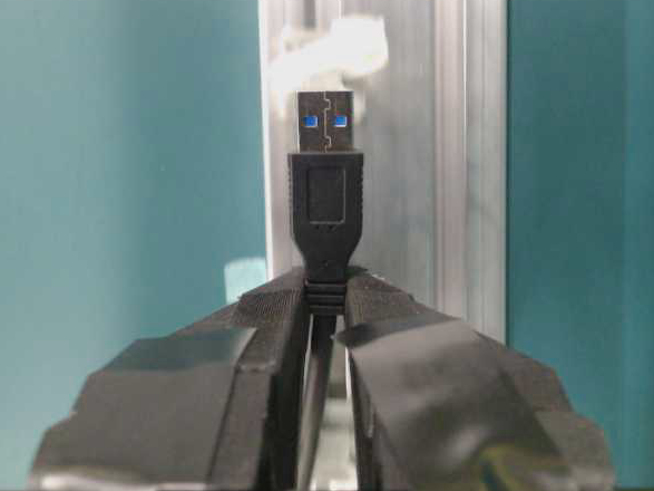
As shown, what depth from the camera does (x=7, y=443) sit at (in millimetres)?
206

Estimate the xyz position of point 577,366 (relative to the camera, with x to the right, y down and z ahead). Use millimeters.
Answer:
(74, 36, 213)

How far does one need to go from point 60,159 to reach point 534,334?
143mm

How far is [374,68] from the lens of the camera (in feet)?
0.60

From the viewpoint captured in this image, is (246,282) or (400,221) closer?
(400,221)

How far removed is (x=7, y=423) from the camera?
0.672 feet

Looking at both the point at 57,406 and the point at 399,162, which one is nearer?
the point at 399,162

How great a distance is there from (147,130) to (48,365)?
7.2 cm

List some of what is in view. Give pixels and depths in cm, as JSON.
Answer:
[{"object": "long silver aluminium rail", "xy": [471, 151], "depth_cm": 18.3}]

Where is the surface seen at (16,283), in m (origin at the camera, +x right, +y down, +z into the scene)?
(-0.086, 0.011, 0.202)

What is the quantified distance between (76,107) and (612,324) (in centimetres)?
16.5

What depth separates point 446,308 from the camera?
0.604 feet

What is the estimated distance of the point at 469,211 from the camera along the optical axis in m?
0.18

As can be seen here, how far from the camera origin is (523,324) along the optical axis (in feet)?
0.69

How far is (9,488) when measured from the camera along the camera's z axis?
8.14 inches

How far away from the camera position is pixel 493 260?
0.18 meters

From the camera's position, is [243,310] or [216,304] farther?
[216,304]

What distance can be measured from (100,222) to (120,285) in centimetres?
1.8
